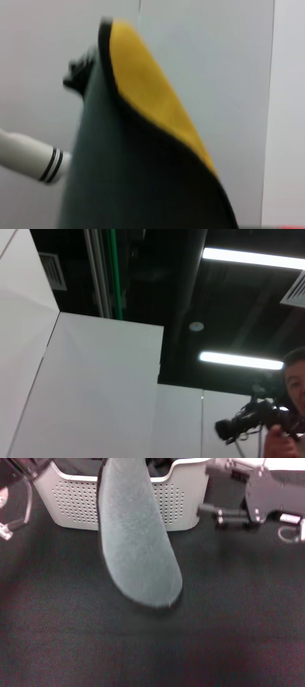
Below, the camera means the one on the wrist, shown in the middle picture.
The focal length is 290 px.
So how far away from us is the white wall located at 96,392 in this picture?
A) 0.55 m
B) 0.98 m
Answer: B)
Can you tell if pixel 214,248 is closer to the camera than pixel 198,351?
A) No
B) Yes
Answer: B)
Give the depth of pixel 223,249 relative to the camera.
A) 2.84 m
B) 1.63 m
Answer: A)
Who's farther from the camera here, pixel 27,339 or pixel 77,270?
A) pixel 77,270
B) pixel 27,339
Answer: A)
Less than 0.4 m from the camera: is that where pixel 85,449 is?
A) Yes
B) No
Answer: B)
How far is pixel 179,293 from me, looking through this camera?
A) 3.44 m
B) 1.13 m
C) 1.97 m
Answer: A)
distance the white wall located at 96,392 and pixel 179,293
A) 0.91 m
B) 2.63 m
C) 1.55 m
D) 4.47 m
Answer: B)
